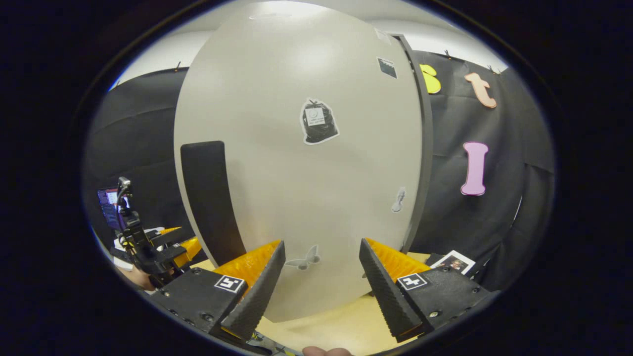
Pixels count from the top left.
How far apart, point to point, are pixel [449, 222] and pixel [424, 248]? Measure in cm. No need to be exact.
24

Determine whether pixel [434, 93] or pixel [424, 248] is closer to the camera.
pixel [434, 93]

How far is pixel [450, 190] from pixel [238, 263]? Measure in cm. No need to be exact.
90

